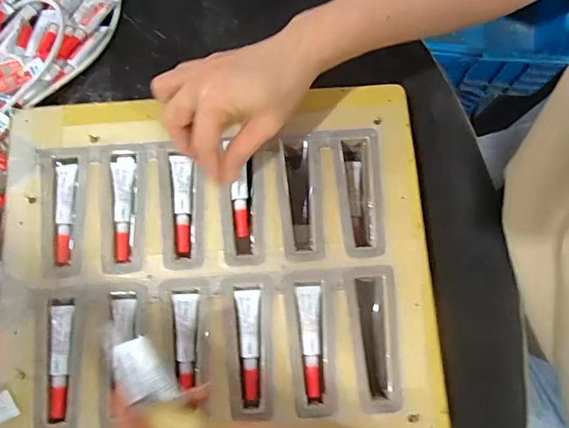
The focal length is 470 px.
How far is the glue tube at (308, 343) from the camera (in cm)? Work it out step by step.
Edges: (308, 284), (310, 403)
True span ≈ 9.4 cm
Span in pixels = √((310 − 308)² + (403 − 284)²) = 119 px
Distance = focal length × true span ÷ span in pixels = 470 × 9.4 ÷ 119 = 37.1 cm
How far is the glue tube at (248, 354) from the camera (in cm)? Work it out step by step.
Edges: (246, 288), (246, 408)
True span ≈ 9.5 cm
Span in pixels = 408 − 288 = 120 px
Distance = focal length × true span ÷ span in pixels = 470 × 9.5 ÷ 120 = 37.2 cm
